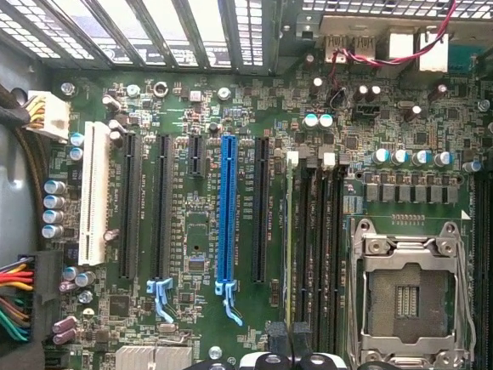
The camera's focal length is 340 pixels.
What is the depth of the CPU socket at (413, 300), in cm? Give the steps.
Actual size ≈ 7.9 cm
Edge pixels: (348, 298), (468, 303)
Size in pixels = √((468 - 348)² + (303 - 298)²) = 120 px
Depth = focal length · actual size / size in pixels = 340 · 7.9 / 120 = 22.4 cm
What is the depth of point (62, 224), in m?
0.213
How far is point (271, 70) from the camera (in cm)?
21.4
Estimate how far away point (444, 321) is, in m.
0.216
